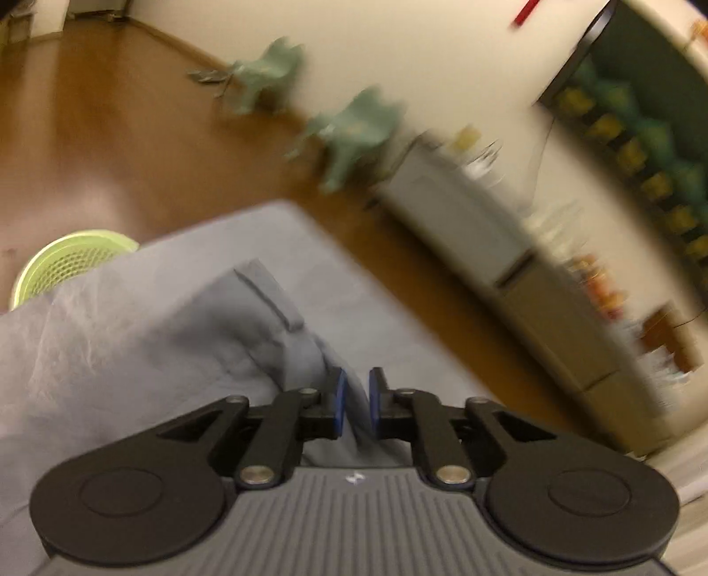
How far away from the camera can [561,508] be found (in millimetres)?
44

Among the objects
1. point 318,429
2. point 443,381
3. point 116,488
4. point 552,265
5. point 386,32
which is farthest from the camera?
point 386,32

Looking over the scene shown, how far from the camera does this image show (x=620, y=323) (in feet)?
3.839

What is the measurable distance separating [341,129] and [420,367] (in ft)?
4.263

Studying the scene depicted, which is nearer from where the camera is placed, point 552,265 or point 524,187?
point 552,265

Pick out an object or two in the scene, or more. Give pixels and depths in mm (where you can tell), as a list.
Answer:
- pale tabletop (376, 319): 437 mm
- grey garment (275, 336)
- green mesh basket (66, 265)

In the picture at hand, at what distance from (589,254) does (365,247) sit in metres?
1.065

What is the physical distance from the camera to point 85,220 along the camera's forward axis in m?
0.803

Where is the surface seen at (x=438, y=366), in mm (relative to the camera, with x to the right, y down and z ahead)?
(111, 93, 439)

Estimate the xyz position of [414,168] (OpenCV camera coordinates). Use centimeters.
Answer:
(23.0, -53.1, 126.5)

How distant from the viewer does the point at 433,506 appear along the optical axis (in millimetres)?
52

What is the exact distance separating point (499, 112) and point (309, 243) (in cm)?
132.5

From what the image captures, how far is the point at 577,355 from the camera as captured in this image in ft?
3.677

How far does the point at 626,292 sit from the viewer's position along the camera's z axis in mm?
1218

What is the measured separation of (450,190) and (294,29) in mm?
1530

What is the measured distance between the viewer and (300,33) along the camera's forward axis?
5.073 ft

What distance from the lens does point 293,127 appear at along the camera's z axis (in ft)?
5.864

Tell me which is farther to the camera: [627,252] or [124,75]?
[124,75]
